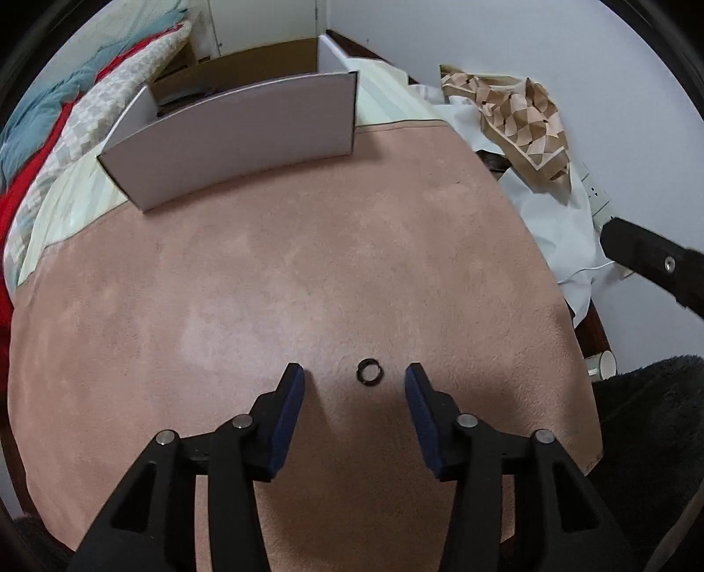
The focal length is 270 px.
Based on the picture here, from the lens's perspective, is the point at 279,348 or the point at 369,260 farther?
the point at 369,260

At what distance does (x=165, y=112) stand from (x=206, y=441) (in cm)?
25.5

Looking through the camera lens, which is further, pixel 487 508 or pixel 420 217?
pixel 420 217

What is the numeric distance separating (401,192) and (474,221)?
5.5 cm

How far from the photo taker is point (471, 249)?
16.2 centimetres

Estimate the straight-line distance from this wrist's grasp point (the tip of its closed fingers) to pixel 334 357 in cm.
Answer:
1.2

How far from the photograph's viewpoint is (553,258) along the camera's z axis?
1.514 feet

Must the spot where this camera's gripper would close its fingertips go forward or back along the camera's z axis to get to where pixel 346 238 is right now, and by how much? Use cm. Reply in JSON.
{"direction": "forward", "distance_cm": 2.9}

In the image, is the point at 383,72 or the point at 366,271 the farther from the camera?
the point at 383,72

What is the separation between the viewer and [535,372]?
13.4cm

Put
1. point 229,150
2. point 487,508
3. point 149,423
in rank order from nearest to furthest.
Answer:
point 487,508, point 149,423, point 229,150

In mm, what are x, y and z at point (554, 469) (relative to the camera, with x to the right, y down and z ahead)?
(58, 50, 50)

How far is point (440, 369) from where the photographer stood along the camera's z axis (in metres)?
0.13

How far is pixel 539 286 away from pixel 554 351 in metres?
0.05

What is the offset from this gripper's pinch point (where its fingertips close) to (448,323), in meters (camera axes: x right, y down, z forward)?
(0.053, -0.021, 0.013)

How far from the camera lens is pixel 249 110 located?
0.13 metres

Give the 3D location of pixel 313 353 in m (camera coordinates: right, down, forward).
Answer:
(-0.021, 0.028, 0.134)

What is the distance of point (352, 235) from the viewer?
160 millimetres

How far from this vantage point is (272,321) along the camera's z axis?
5.49 inches

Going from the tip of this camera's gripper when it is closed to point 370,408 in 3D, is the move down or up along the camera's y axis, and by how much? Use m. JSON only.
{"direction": "down", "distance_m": 0.020}

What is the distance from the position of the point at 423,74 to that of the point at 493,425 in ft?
4.32

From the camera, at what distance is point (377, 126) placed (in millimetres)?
204

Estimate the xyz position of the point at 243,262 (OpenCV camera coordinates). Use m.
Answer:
(-0.066, -0.021, 0.151)

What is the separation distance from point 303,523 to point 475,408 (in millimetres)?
110

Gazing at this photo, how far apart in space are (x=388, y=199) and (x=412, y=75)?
1.28 m

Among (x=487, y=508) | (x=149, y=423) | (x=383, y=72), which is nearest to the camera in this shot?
(x=487, y=508)

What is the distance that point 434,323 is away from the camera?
0.469ft
